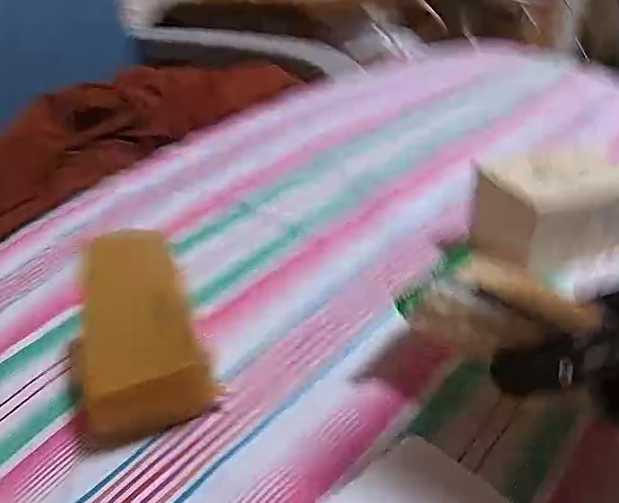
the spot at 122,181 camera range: 16 inches
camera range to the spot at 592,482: 7 inches
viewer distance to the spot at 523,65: 26 inches
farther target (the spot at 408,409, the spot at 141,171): the spot at 141,171
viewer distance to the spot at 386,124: 18 inches
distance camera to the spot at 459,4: 68 inches
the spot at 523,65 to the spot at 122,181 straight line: 20 inches
